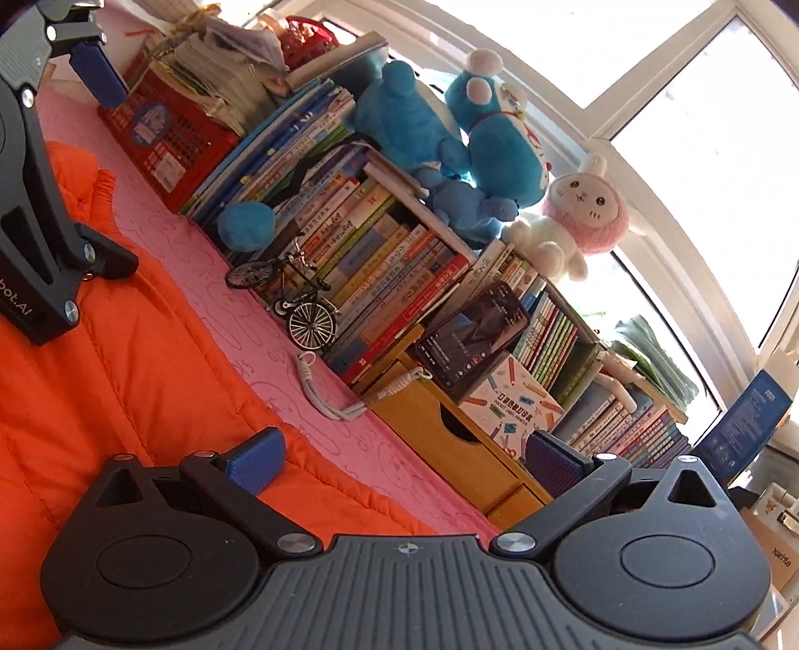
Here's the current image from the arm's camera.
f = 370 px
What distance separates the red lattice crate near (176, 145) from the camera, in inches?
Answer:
Its depth is about 16.9 in.
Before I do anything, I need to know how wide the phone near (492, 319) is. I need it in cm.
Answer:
Just about 7.7 cm.
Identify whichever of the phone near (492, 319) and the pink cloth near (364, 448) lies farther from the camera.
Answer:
I'd go with the phone.
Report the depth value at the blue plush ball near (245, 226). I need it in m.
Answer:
That's 0.432 m.
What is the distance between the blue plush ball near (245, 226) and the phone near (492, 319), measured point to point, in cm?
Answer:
approx 35.2 cm
